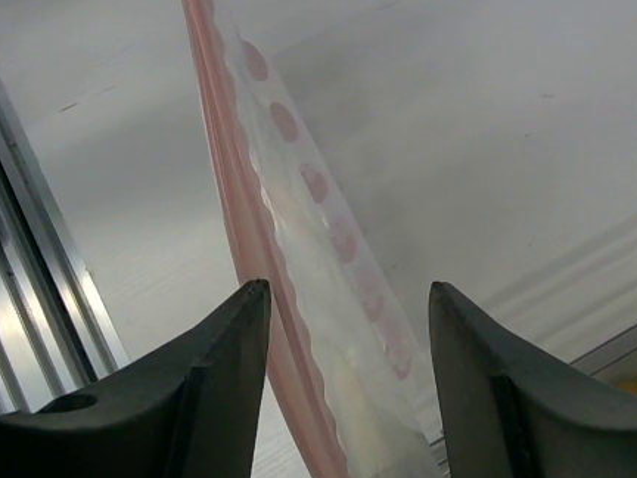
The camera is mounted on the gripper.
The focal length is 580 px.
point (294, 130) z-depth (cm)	47.1
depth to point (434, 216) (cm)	45.1
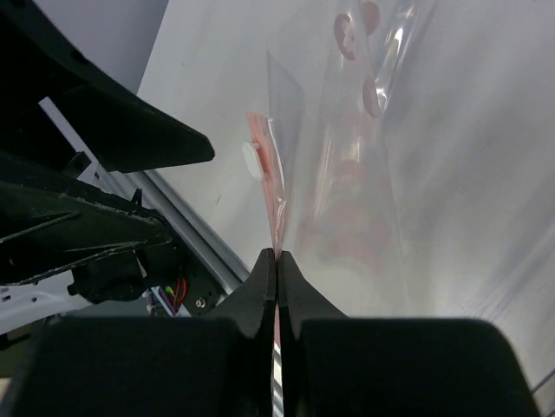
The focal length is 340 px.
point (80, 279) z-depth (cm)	38.3
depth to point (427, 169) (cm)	30.4
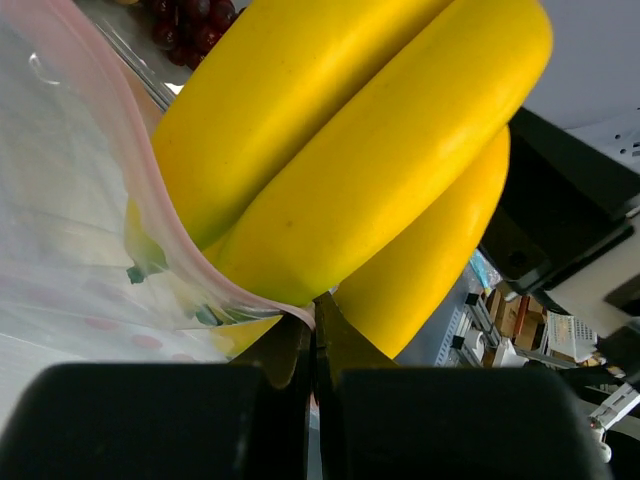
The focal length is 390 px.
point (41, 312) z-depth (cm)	28.3
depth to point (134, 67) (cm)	31.8
